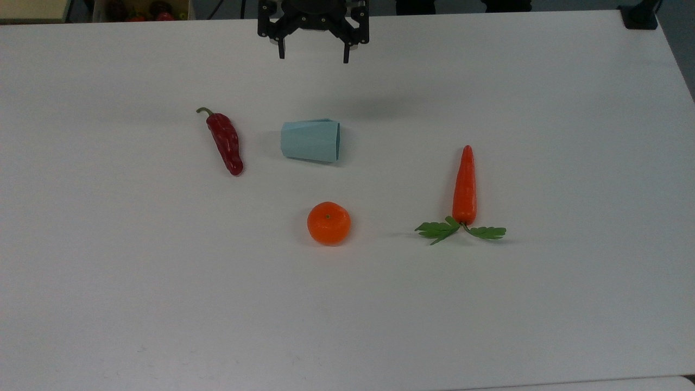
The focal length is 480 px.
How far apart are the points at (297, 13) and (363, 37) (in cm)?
9.5
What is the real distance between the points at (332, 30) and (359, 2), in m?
0.05
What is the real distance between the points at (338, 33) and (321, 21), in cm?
3.1
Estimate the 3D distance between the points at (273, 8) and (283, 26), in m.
0.03
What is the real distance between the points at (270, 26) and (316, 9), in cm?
10.3
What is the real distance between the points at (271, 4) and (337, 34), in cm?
9.4
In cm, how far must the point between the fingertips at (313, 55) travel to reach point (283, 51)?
4.6
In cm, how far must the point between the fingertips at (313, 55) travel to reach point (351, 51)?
5.9
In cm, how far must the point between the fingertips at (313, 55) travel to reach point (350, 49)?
6.0
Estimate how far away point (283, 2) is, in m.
0.62
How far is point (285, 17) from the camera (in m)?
0.66
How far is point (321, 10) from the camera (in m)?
0.59
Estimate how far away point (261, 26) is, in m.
0.65
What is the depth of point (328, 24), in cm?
63.3
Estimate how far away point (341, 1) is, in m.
0.61
